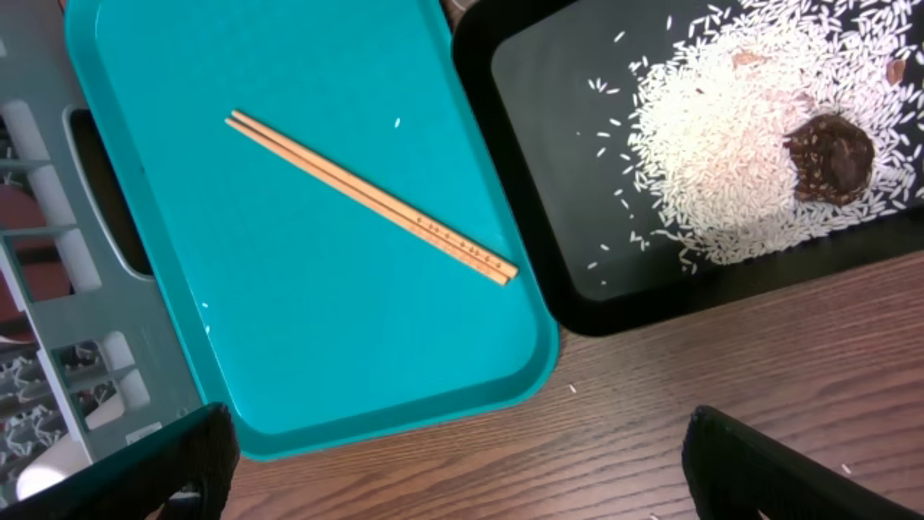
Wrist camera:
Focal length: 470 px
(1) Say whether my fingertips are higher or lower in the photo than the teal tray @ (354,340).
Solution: lower
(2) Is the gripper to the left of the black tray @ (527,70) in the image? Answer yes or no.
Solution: yes
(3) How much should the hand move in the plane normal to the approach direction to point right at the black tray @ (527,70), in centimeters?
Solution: 4 centimeters right; 6 centimeters up
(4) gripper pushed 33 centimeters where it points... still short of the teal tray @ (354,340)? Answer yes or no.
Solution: no
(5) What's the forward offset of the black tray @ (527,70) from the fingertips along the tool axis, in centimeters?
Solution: roughly 22 centimeters
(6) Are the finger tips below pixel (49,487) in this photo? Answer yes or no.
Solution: no
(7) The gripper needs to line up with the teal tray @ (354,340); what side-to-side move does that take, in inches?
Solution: 3 inches left
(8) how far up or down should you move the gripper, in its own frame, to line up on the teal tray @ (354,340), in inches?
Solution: 5 inches down
